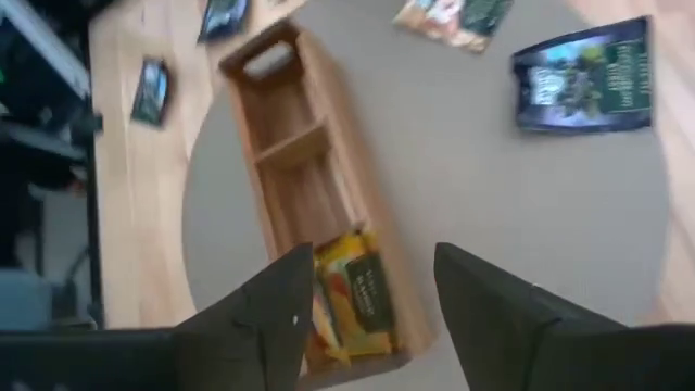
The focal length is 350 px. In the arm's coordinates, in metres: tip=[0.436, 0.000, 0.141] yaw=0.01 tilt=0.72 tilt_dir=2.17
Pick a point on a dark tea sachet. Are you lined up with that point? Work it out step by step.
Dark tea sachet: pixel (582, 72)
Where the gripper would land, going straight down: (454, 267)
Gap right in the image ~ 0.086 m
Gap up in the image ~ 0.116 m
Image right, in the arm's axes = (cos(yaw), sin(yaw)) = (cos(0.01), sin(0.01)) = (1.000, 0.010)
Image up, in the arm's axes = (-sin(yaw), cos(yaw)) = (-0.010, 1.000)
Move = gap right * image right + gap up * image up = 0.086 * (1.000, 0.010) + 0.116 * (-0.010, 1.000) = (0.085, 0.117) m
New position = tip + move = (0.436, 0.000) + (0.085, 0.117) = (0.521, 0.117) m
Distance to move = sqrt(0.085**2 + 0.117**2) = 0.145 m
Lined up (within 0.02 m)? 0.145 >= 0.02, so no
